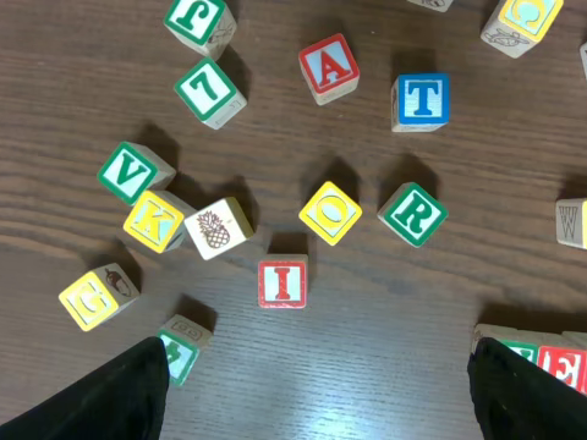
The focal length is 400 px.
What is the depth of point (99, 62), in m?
0.27
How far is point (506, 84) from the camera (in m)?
0.27
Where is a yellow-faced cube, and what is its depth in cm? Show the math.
Pixel: (332, 213)
Edge pixels: (312, 197), (349, 229)
Apparent size = sqrt((349 - 312)^2 + (229 - 197)^2) = 49 px
Real size ≈ 3.0 cm
Distance from the camera = focal length * real size / apparent size = 400 * 3.0 / 49 = 24.5 cm
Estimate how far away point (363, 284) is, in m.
0.28
